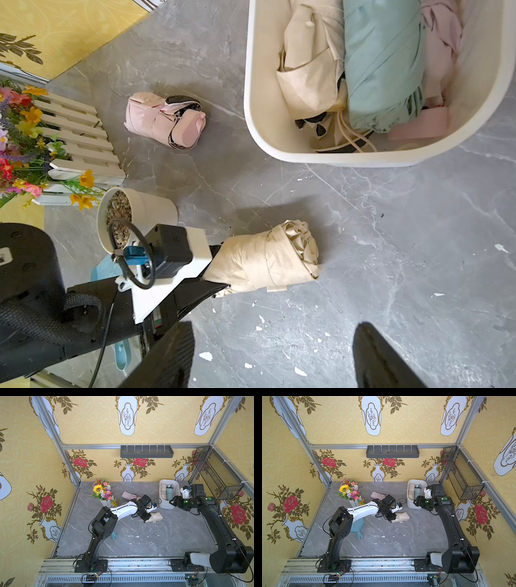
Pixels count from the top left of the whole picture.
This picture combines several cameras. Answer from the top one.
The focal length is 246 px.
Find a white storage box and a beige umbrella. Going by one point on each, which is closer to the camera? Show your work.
White storage box: at (254, 88), depth ≈ 20.3 cm
Beige umbrella: at (271, 257), depth ≈ 27.2 cm
Depths: 20.3 < 27.2
Answer: white storage box
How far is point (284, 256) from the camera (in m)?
0.267
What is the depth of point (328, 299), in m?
0.297
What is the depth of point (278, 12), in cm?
22.6
